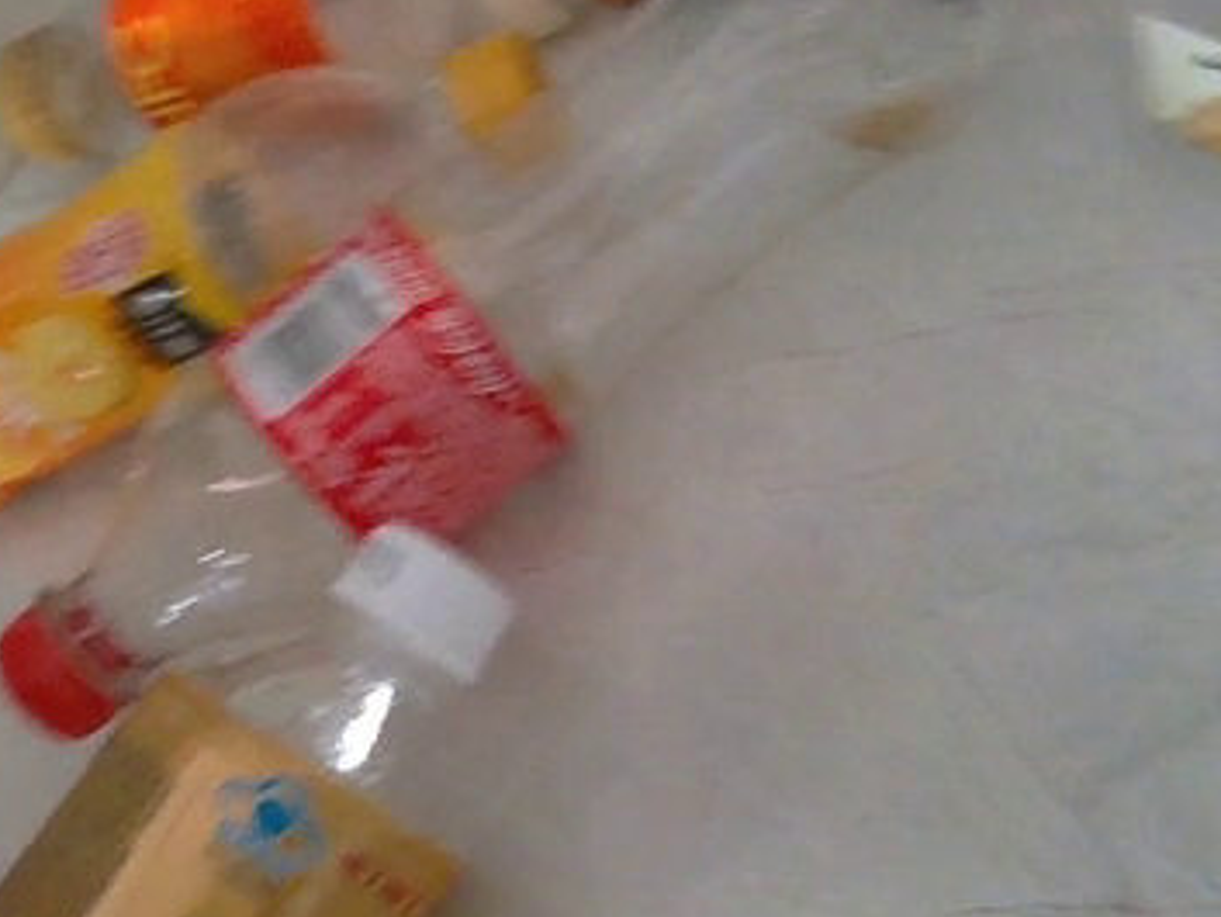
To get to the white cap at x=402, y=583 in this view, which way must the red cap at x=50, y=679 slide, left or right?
right

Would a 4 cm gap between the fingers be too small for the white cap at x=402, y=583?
No

